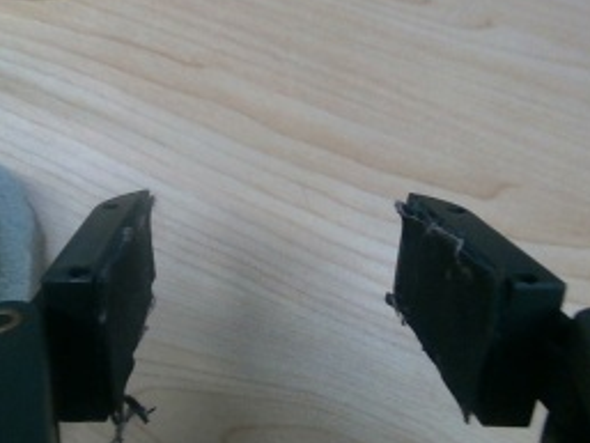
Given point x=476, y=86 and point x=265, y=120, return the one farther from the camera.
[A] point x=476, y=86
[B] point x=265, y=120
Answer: A
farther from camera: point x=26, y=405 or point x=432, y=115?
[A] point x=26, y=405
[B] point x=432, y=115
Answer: B
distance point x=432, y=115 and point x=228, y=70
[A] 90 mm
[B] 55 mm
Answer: A
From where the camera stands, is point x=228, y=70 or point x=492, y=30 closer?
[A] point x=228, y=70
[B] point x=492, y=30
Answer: A
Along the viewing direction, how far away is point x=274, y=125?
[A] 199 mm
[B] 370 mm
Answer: A
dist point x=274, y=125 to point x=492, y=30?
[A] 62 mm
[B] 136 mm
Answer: B
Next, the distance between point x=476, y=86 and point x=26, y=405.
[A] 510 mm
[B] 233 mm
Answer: B
